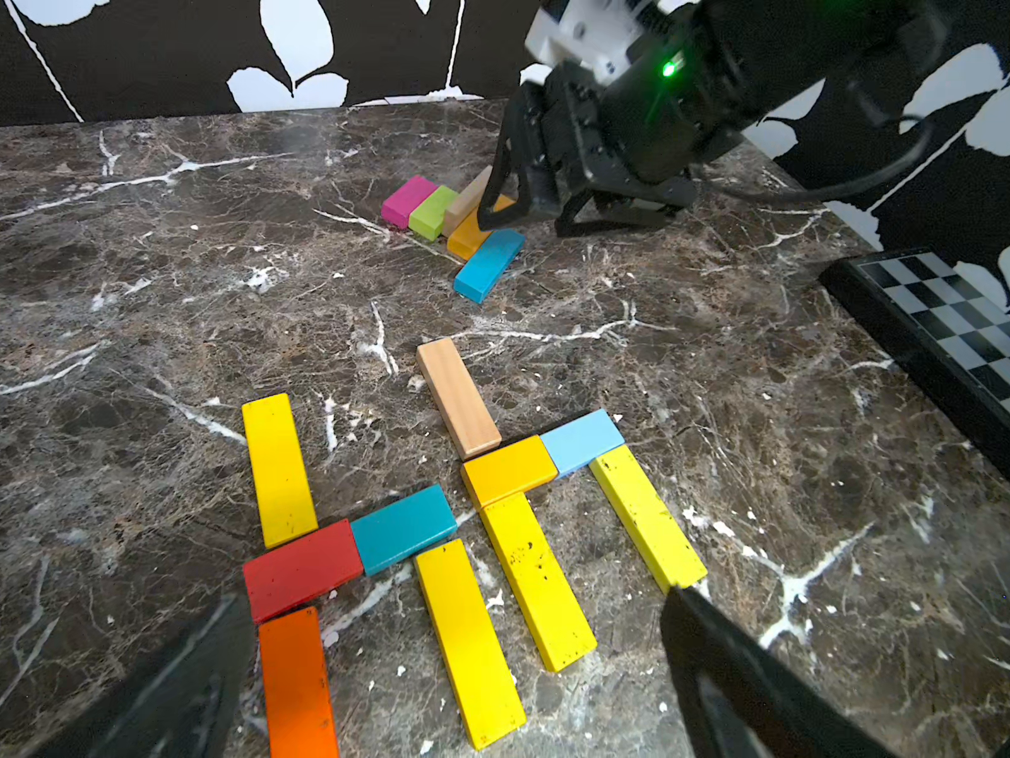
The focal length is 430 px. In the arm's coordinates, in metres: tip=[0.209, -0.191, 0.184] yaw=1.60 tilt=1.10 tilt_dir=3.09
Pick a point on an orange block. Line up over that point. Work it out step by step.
Orange block: pixel (295, 683)
Spot straight below the gripper: (401, 657)
Error right in the picture ~ -0.052 m
Error up in the picture ~ -0.011 m
Picture right, in the arm's axes = (cos(yaw), sin(yaw)) = (cos(1.60), sin(1.60)) = (-0.029, 1.000)
Picture up, in the arm's axes = (-sin(yaw), cos(yaw)) = (-1.000, -0.029)
Move = error right * picture right + error up * picture up = -0.052 * (-0.029, 1.000) + (-0.011) * (-1.000, -0.029) = (0.013, -0.052) m
Goal = tip + move = (0.209, -0.191) + (0.013, -0.052) = (0.222, -0.243) m
Length of the move = sqrt(0.013**2 + (-0.052)**2) = 0.054 m
Lined up already (within 0.02 m)? 0.054 >= 0.02, so no
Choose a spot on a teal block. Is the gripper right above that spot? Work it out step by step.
Teal block: pixel (401, 527)
Spot straight below the gripper: (401, 657)
Error right in the picture ~ -0.004 m
Error up in the picture ~ 0.061 m
Picture right, in the arm's axes = (cos(yaw), sin(yaw)) = (cos(1.60), sin(1.60)) = (-0.029, 1.000)
Picture up, in the arm's axes = (-sin(yaw), cos(yaw)) = (-1.000, -0.029)
Move = error right * picture right + error up * picture up = -0.004 * (-0.029, 1.000) + 0.061 * (-1.000, -0.029) = (-0.061, -0.006) m
Goal = tip + move = (0.209, -0.191) + (-0.061, -0.006) = (0.148, -0.197) m
Length of the move = sqrt((-0.061)**2 + (-0.006)**2) = 0.061 m
Lined up (within 0.02 m)? 0.061 >= 0.02, so no
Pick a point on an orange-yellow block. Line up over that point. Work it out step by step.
Orange-yellow block: pixel (508, 470)
Spot straight below the gripper: (401, 657)
Error right in the picture ~ 0.065 m
Error up in the picture ~ 0.099 m
Picture right, in the arm's axes = (cos(yaw), sin(yaw)) = (cos(1.60), sin(1.60)) = (-0.029, 1.000)
Picture up, in the arm's axes = (-sin(yaw), cos(yaw)) = (-1.000, -0.029)
Move = error right * picture right + error up * picture up = 0.065 * (-0.029, 1.000) + 0.099 * (-1.000, -0.029) = (-0.101, 0.062) m
Goal = tip + move = (0.209, -0.191) + (-0.101, 0.062) = (0.108, -0.129) m
Length of the move = sqrt((-0.101)**2 + 0.062**2) = 0.119 m
Lined up already (within 0.02 m)? 0.119 >= 0.02, so no
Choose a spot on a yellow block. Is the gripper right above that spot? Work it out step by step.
Yellow block: pixel (277, 470)
Spot straight below the gripper: (401, 657)
Error right in the picture ~ -0.083 m
Error up in the picture ~ 0.090 m
Picture right, in the arm's axes = (cos(yaw), sin(yaw)) = (cos(1.60), sin(1.60)) = (-0.029, 1.000)
Picture up, in the arm's axes = (-sin(yaw), cos(yaw)) = (-1.000, -0.029)
Move = error right * picture right + error up * picture up = -0.083 * (-0.029, 1.000) + 0.090 * (-1.000, -0.029) = (-0.088, -0.086) m
Goal = tip + move = (0.209, -0.191) + (-0.088, -0.086) = (0.121, -0.277) m
Length of the move = sqrt((-0.088)**2 + (-0.086)**2) = 0.123 m
Lined up (within 0.02 m)? 0.123 >= 0.02, so no
